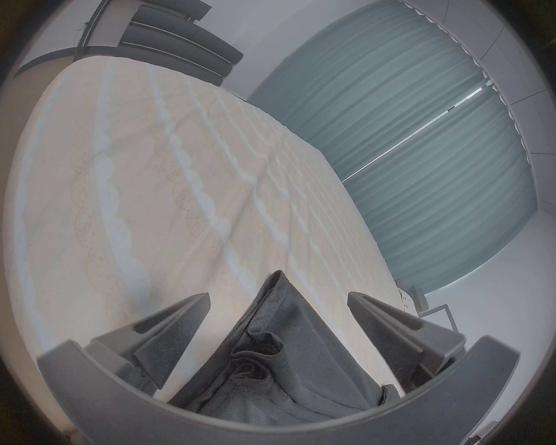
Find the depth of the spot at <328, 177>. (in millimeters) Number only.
750
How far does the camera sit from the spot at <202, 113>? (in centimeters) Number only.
19.1
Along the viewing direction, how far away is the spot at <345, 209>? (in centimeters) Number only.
64.3
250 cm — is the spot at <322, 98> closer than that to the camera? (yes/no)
yes
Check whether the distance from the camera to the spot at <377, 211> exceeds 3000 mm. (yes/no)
no
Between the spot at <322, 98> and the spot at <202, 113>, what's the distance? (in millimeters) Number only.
1709
